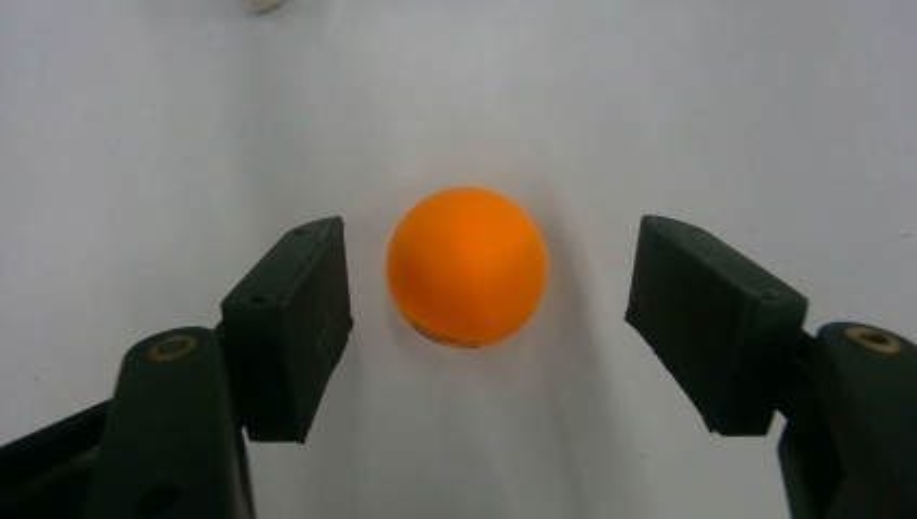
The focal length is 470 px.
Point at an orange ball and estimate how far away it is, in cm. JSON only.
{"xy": [466, 245], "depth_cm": 10.3}
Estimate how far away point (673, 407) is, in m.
0.135
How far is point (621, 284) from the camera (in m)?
0.138
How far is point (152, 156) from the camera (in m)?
0.143
